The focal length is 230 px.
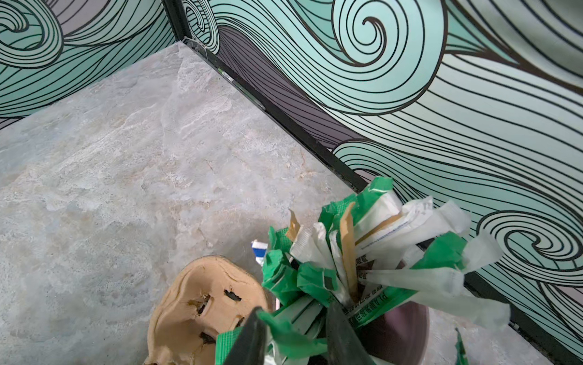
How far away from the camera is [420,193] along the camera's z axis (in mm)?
342

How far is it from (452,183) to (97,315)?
18.49 inches

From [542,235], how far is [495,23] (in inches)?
8.71

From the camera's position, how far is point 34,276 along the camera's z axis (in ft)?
0.971

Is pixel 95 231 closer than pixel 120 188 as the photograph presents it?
Yes

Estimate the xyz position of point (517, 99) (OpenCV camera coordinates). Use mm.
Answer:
(202, -69, 204)

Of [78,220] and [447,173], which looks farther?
[78,220]

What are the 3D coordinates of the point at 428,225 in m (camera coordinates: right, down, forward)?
(0.076, 0.022, 0.127)

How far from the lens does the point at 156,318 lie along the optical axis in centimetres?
22.3

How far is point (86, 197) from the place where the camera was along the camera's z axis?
34.7 cm

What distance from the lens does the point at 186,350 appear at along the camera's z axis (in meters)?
0.228

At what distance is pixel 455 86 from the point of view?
0.233 metres

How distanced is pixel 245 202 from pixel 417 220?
269 millimetres

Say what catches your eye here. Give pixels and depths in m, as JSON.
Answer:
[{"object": "pink cup", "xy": [404, 326], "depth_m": 0.158}]

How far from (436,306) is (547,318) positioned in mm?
338

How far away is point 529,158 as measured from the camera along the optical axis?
0.728ft

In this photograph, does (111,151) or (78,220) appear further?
(111,151)

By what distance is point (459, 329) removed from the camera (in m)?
0.291
